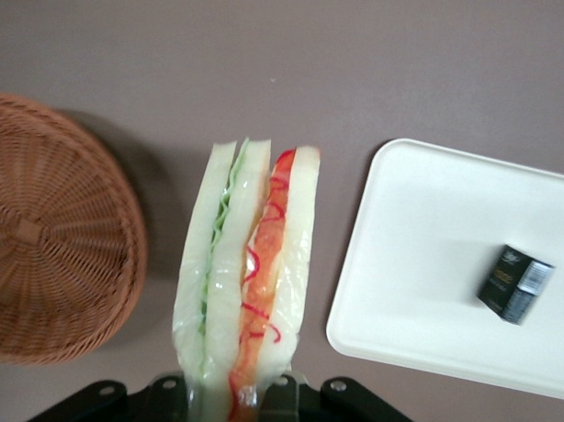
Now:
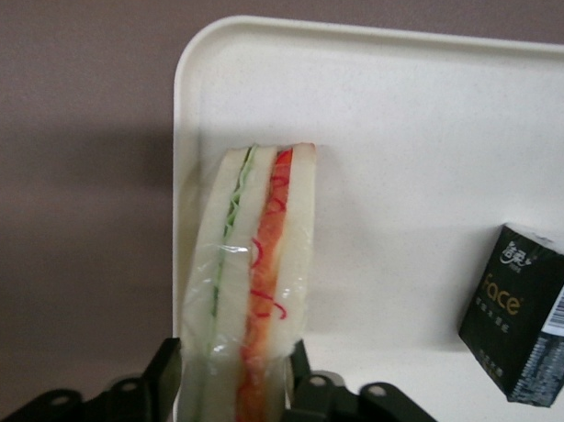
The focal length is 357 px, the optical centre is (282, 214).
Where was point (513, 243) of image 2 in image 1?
[510, 253]
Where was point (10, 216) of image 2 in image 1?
hidden
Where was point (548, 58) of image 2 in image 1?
[534, 171]
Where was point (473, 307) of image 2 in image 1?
[488, 282]
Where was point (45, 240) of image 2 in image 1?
hidden
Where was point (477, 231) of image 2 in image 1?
[493, 246]
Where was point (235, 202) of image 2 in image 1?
moved
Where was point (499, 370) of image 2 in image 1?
[500, 307]
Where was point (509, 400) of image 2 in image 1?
[503, 320]
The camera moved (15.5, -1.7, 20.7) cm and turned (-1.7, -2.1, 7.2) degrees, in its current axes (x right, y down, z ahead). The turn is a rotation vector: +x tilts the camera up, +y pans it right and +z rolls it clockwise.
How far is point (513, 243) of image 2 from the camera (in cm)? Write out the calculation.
Same point in image 1: (510, 253)
Lens distortion: small
With the camera's turn undone = (510, 253) rotated by (1.7, 2.1, -7.2) degrees = (531, 213)
Parallax in y = 213 - 243 = -30 px
Pixels from centre = 213 - 214 = -1 px
Depth = (focal length · move down - pixels from centre · move ahead) / parallax = (357 · (-1.7) - (-1) · 20.7) / (-30) = (-606.9 - (-20.7)) / (-30) = -586.2 / (-30) = 19.5 cm
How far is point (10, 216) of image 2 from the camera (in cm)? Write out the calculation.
Same point in image 1: hidden, so can't triangulate
Estimated depth ≈ 20.7 cm
